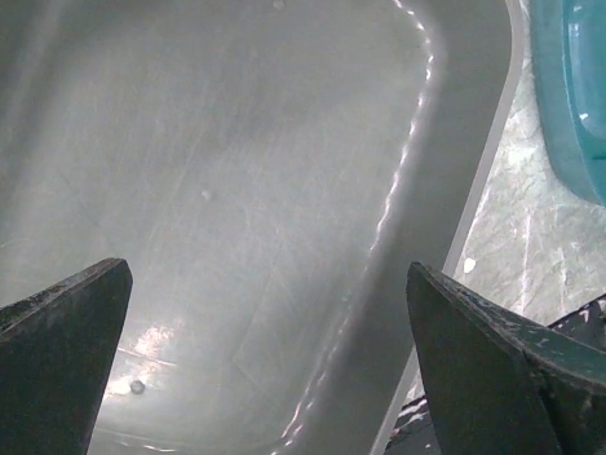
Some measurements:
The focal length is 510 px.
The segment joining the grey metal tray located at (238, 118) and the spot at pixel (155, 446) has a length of 20.1 centimeters.
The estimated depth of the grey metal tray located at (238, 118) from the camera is 29.1 centimeters.
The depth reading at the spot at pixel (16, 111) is 25.5 centimeters.
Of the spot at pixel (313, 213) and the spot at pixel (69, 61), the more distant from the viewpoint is the spot at pixel (313, 213).
